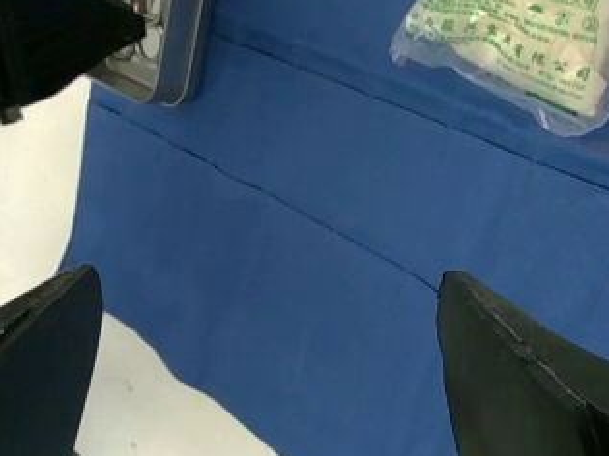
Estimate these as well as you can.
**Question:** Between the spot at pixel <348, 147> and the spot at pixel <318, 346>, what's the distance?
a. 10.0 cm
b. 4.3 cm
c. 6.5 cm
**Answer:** a

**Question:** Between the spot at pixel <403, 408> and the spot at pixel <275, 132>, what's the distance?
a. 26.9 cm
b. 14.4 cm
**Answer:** b

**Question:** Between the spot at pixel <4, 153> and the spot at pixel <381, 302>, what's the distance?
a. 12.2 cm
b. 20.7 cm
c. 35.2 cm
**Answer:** c

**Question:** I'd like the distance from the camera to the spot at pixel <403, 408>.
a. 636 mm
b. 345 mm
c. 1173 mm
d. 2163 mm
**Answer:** b

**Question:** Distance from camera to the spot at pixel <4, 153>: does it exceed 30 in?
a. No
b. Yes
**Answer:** a

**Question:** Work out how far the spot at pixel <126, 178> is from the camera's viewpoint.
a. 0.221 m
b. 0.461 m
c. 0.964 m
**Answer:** b

